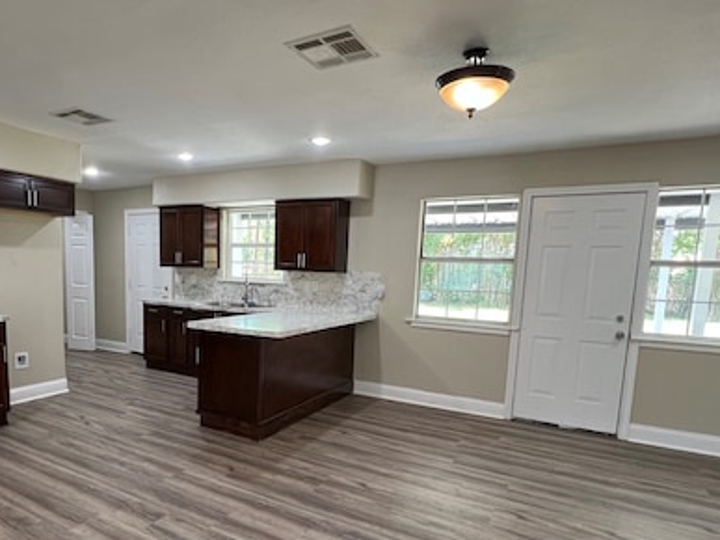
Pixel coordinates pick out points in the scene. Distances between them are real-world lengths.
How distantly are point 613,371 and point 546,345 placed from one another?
1.84ft

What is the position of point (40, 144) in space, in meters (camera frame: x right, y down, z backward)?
(-2.88, -1.13, -4.02)

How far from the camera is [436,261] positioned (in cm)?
540

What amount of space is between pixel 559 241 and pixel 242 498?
366cm

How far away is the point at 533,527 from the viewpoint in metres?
2.83

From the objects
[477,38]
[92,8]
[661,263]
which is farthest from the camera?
[661,263]

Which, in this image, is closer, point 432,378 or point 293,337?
point 293,337

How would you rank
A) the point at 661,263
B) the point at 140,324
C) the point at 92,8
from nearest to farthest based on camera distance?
the point at 92,8
the point at 661,263
the point at 140,324

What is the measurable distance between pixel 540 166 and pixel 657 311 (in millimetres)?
1620

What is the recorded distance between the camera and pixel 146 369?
5.87m

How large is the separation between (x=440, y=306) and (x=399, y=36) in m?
3.27

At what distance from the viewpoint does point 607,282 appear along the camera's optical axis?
187 inches

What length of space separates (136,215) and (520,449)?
5.80 meters

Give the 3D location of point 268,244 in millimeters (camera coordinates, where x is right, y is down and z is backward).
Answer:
(-1236, -302, -6229)

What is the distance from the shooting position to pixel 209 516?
250 centimetres

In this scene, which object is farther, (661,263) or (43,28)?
(661,263)

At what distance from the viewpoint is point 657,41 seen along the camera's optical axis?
9.01 feet

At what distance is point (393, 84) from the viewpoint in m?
3.15

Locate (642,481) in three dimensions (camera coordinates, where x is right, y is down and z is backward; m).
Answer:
(1.95, 1.53, -3.70)

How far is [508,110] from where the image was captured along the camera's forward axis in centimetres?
373

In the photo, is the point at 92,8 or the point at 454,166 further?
the point at 454,166

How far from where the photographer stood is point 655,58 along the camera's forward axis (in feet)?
9.67

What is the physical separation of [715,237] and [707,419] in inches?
58.9
